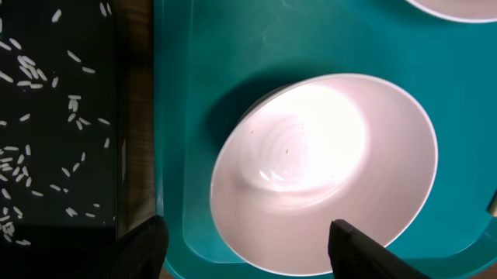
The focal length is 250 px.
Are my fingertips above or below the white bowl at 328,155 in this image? below
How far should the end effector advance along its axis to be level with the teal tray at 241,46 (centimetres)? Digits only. 8.0
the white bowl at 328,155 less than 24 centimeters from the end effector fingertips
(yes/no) yes
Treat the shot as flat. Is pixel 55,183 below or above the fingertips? above
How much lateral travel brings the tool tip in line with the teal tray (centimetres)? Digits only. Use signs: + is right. -0.4
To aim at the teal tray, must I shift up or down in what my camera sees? up
